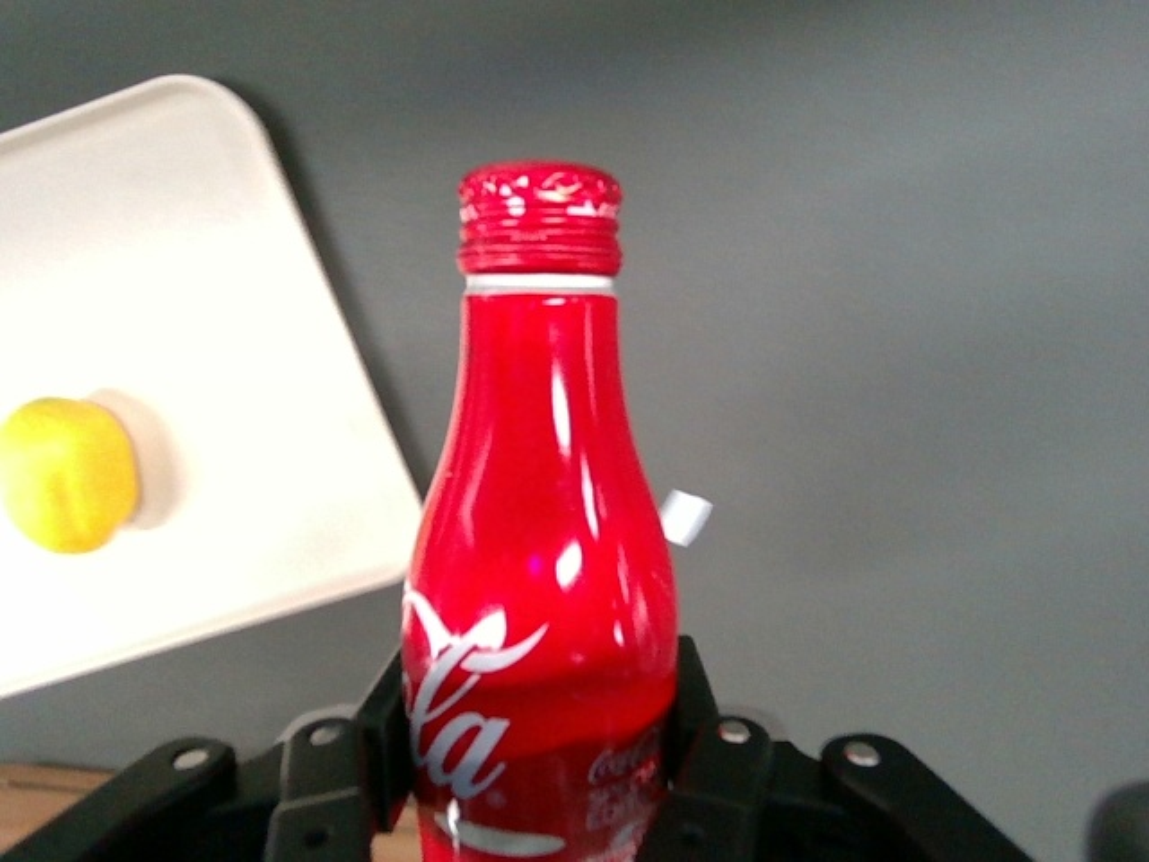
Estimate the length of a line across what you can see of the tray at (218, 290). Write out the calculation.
Real span ≈ 27.4 cm
Opposite edges: (66, 111), (219, 633)
Apparent span = √((219 − 66)² + (633 − 111)²) = 544 px
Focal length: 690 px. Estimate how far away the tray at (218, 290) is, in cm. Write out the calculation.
Distance from the camera = focal length × real span ÷ apparent span = 690 × 27.4 ÷ 544 = 34.8 cm
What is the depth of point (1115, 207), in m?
0.331
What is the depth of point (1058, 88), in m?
0.316
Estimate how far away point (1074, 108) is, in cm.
31.8
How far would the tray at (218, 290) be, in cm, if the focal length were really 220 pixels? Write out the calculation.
Distance from the camera = focal length × real span ÷ apparent span = 220 × 27.4 ÷ 544 = 11.1 cm
